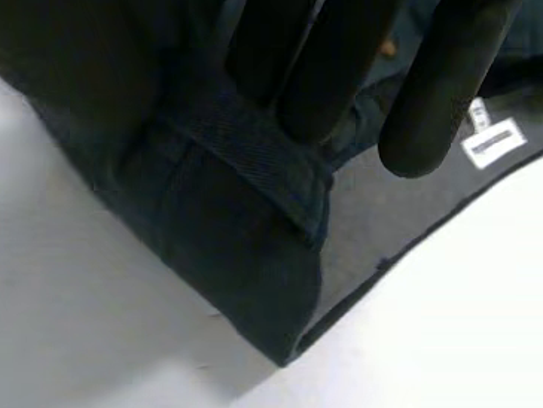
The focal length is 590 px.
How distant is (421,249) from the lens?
0.243 metres

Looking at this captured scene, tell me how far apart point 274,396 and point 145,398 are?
4.0 centimetres

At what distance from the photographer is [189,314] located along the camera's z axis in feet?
0.539

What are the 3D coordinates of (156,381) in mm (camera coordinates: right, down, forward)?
(-29, 45, 150)

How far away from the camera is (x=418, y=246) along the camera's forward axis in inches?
9.57

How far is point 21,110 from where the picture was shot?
0.161 meters

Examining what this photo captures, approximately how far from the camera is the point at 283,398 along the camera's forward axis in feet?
0.560

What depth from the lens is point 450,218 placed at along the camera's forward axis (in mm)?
265

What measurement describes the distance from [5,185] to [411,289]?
14.9 centimetres

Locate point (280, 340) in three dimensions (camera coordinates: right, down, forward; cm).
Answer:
(0.2, 3.6, 16.1)

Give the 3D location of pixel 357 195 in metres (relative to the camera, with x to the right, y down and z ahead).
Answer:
(0.033, -0.003, 0.227)

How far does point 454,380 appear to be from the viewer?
21.8 cm

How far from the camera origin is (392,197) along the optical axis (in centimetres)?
24.0

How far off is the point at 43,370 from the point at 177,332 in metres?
0.037

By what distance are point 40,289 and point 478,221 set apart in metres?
0.205

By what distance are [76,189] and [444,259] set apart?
0.155 meters

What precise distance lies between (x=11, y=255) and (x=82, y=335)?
0.026 m

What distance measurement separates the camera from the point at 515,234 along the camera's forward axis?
0.968ft
